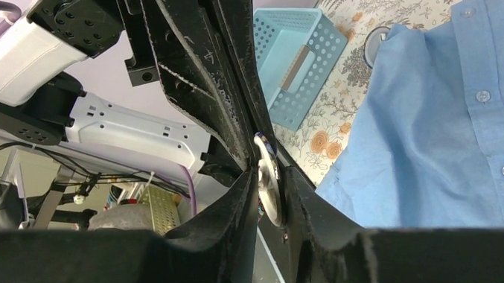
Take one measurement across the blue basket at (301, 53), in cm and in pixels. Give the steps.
Real size ≈ 21.1 cm
Opposite edges: (300, 8), (300, 123)
Apparent size = 123 - 8 = 115 px
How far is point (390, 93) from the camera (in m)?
0.308
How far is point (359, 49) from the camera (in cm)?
54.2
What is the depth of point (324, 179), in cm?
48.5
